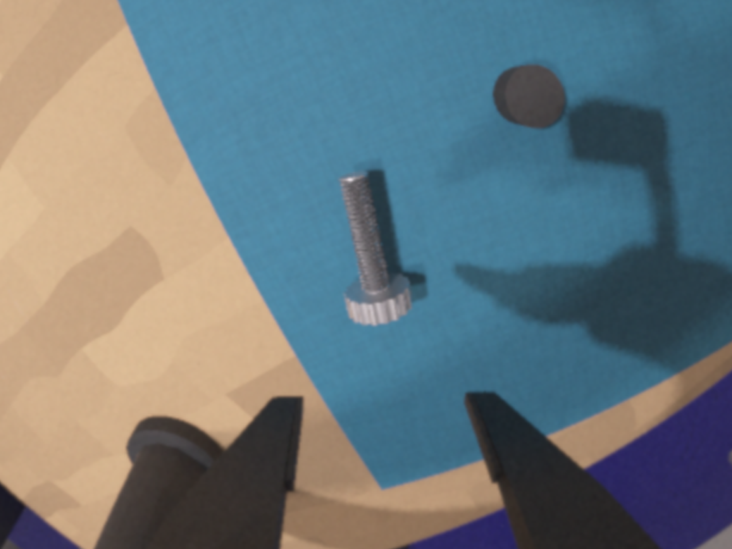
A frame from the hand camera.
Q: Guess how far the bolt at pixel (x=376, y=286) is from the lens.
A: About 0.232 m
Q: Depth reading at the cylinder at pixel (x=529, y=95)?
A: About 0.193 m
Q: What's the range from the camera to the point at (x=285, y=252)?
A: About 0.250 m
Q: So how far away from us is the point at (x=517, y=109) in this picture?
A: About 0.197 m
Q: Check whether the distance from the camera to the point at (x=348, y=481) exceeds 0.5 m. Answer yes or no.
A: No
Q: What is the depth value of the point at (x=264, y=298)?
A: About 0.263 m
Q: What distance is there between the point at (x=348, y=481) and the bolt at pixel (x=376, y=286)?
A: About 0.208 m
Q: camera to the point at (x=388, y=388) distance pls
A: About 0.294 m
